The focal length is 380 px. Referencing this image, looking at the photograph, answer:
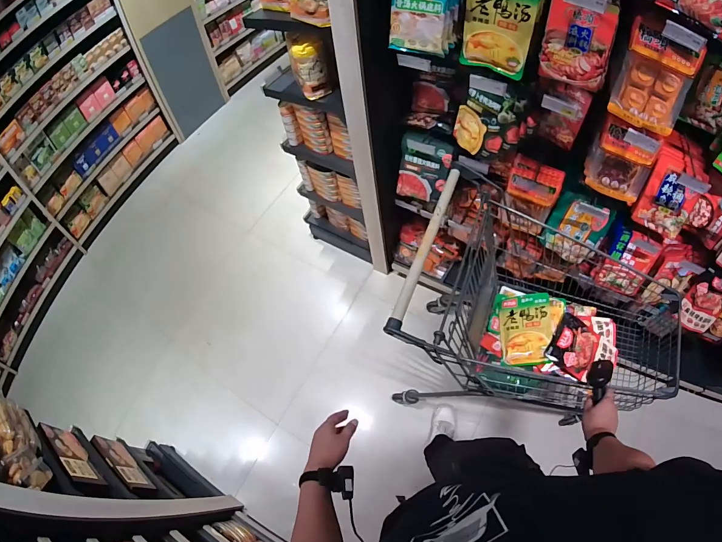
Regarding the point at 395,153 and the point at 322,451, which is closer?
the point at 322,451

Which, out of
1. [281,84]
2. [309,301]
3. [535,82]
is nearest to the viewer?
[535,82]

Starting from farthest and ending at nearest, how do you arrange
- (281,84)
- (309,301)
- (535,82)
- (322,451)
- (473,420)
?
(309,301) > (473,420) > (281,84) > (535,82) > (322,451)

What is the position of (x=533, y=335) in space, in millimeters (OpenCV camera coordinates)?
(545, 218, 1099)

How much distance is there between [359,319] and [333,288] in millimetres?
202

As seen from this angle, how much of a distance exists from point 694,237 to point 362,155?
117.4 cm

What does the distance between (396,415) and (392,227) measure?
2.588 feet

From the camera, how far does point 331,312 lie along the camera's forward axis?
1.794m

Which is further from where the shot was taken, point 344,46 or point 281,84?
point 281,84

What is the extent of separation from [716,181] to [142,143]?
309.9 cm

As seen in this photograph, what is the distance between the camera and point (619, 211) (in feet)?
3.194

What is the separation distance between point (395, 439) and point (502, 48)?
139.3cm

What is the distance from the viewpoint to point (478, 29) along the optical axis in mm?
746

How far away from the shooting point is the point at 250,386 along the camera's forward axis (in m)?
1.672

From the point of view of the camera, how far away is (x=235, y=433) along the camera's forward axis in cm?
151.4

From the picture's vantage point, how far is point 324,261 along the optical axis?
1901mm

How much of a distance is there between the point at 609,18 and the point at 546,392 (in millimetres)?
1090

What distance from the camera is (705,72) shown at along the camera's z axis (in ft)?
1.808

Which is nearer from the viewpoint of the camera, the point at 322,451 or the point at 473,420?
the point at 322,451

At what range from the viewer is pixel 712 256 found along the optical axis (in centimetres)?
83.6

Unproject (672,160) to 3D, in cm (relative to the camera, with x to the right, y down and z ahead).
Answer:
(85.9, -29.0, 73.7)

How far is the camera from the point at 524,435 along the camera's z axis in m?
1.430

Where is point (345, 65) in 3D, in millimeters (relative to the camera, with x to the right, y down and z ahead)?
(-56, -543, 894)
